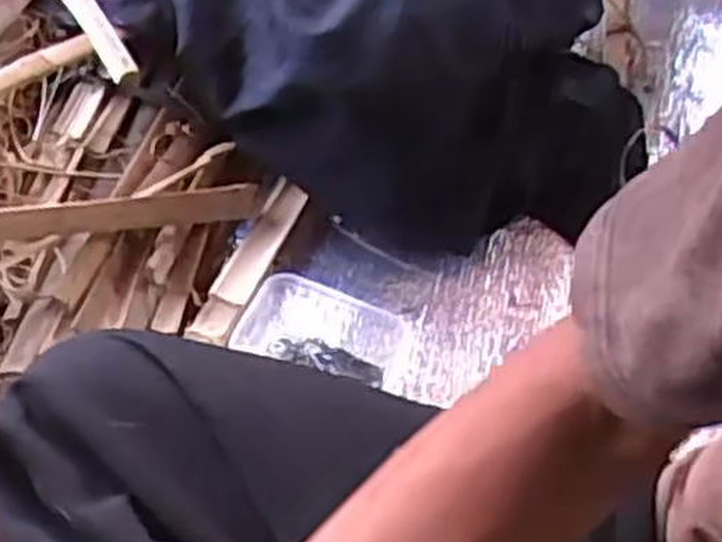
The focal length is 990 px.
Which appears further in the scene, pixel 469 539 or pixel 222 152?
pixel 222 152

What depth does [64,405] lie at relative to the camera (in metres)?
0.47

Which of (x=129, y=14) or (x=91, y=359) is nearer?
(x=91, y=359)

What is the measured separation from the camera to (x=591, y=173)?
77.1 cm

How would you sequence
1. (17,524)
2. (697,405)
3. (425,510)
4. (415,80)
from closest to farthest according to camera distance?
(697,405) < (425,510) < (17,524) < (415,80)

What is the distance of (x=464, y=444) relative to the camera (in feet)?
1.32

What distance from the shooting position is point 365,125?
2.270 ft

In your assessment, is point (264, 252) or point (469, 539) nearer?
point (469, 539)

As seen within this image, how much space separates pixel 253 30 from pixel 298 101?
3.20 inches

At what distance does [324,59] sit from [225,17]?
4.13 inches

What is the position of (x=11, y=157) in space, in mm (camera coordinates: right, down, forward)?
(-248, -81, 687)

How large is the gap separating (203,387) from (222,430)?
0.03m

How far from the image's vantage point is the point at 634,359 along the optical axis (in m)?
0.37

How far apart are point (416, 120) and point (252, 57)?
0.432 feet

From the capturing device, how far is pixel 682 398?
0.36 m

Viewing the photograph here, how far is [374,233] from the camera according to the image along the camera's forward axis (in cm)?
75.1

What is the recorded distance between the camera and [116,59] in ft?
2.16

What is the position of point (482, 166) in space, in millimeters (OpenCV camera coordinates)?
(86, -75, 736)

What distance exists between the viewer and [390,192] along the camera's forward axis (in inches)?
28.87

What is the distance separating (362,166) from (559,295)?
17.2 cm

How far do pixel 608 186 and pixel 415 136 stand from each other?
6.50 inches

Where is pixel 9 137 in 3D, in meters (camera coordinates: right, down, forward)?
(-0.252, -0.096, 0.692)

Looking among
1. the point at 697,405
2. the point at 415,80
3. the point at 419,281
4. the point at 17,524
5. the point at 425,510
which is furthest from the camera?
the point at 419,281
